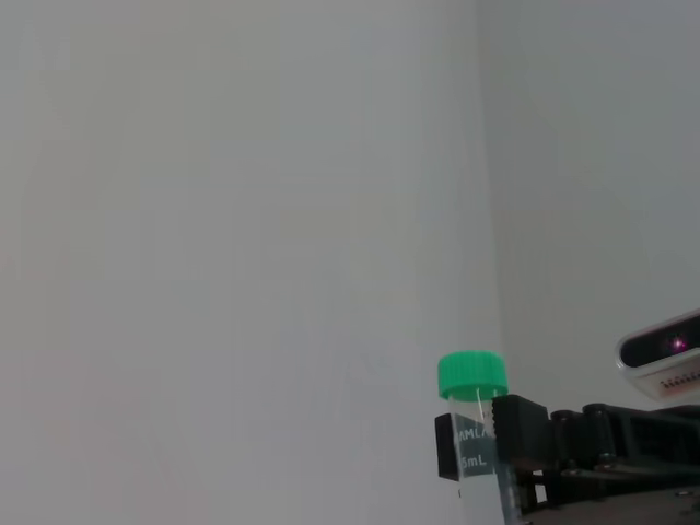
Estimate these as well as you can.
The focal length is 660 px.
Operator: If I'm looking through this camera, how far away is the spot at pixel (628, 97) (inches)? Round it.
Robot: 30
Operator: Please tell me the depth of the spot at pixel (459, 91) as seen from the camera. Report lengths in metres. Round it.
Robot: 0.87
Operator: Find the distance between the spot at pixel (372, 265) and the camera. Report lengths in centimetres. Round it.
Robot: 69
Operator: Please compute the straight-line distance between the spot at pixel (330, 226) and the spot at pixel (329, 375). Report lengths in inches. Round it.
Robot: 6
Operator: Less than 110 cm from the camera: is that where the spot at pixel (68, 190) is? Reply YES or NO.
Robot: YES
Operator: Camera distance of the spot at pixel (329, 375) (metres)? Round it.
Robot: 0.62
